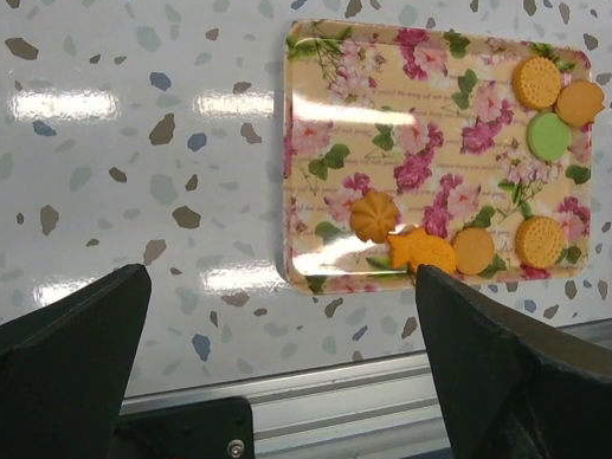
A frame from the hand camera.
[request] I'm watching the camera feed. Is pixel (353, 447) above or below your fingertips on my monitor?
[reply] below
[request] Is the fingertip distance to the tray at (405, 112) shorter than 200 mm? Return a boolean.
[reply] false
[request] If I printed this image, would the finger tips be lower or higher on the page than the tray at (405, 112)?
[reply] lower
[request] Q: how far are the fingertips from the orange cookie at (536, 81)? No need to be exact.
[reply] 363 mm
